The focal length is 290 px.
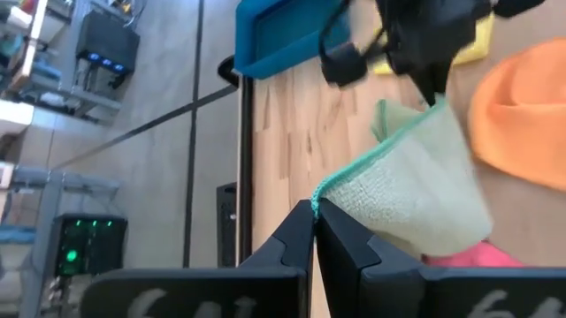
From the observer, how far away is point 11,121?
4073 mm

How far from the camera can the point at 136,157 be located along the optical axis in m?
2.708

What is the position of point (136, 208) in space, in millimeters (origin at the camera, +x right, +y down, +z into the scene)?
(-1322, 416, 2526)

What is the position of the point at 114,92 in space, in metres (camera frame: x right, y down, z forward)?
(-2.022, -0.826, 3.356)

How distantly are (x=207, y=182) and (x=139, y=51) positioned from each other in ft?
6.999

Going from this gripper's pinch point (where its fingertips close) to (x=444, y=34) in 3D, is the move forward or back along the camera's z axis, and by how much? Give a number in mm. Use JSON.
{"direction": "forward", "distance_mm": 109}

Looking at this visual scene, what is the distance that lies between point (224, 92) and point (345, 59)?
6.343ft

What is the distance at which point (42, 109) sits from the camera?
10.291 feet

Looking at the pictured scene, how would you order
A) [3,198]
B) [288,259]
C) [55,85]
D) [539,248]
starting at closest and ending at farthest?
[288,259], [539,248], [3,198], [55,85]

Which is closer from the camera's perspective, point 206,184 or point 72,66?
point 206,184

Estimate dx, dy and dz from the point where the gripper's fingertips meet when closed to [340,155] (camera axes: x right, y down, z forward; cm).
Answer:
(8.7, -3.0, 39.5)

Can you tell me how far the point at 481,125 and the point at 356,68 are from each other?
204mm

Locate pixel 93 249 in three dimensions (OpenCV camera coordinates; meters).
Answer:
(-1.663, 0.757, 2.452)

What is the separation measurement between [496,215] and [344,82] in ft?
0.856

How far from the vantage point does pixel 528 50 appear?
356mm

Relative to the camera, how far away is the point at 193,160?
2.154m

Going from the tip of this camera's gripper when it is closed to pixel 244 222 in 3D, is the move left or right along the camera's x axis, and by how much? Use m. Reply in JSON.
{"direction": "left", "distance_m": 0.094}

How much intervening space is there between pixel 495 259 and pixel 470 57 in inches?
10.70

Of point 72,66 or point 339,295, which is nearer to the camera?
point 339,295

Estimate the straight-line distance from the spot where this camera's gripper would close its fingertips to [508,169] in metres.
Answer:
0.357

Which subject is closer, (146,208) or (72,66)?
(146,208)

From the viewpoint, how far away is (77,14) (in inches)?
119.60

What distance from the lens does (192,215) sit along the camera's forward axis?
80.01 inches

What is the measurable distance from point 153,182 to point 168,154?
0.293 metres

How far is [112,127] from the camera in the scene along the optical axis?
317.2 centimetres

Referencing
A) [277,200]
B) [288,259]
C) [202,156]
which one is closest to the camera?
[288,259]

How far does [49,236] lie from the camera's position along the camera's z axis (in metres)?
2.386
